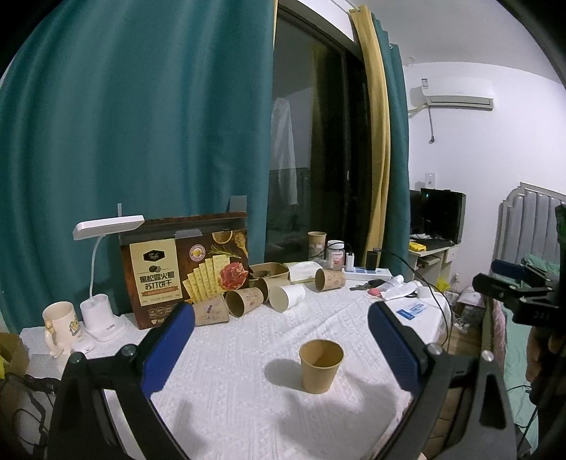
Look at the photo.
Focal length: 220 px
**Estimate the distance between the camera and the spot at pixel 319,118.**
Roughly 1325 millimetres

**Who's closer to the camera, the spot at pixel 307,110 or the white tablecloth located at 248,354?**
The white tablecloth located at 248,354

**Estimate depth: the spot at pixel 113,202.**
Roughly 425 millimetres

